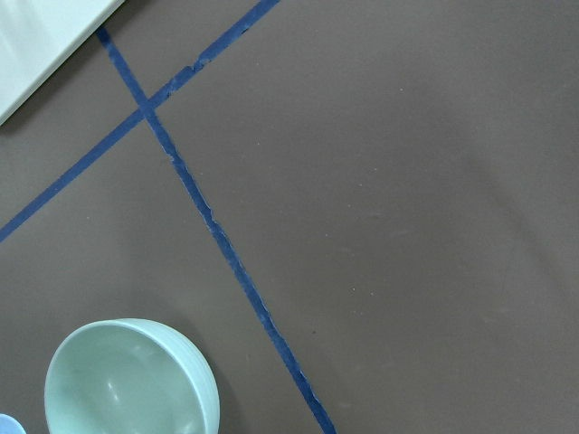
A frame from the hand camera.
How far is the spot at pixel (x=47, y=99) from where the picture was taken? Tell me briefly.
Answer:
36.1 centimeters, roughly.
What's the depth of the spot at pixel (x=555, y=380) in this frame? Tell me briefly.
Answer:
It's roughly 25.0 centimeters from the lens.
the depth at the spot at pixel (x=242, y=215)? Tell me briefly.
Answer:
30.9 centimeters from the camera.
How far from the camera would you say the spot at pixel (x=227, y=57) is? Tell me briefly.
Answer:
About 30.6 centimeters.
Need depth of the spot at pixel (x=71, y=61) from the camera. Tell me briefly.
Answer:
About 35.0 centimeters from the camera.
